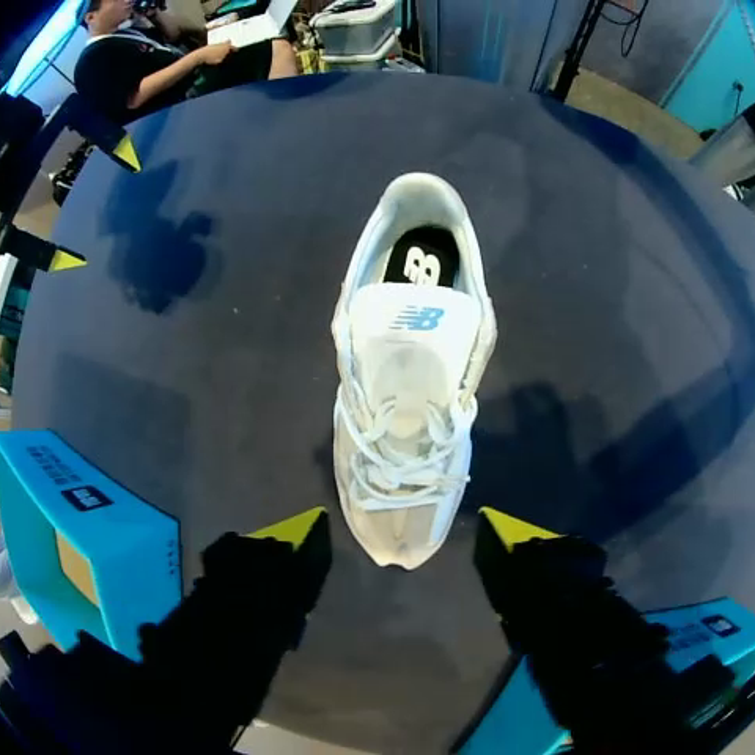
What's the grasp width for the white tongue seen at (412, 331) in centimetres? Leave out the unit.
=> 6.3
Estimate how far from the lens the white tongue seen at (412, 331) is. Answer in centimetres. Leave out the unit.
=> 18.0
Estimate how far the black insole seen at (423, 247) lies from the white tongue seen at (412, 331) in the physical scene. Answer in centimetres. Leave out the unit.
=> 9.2
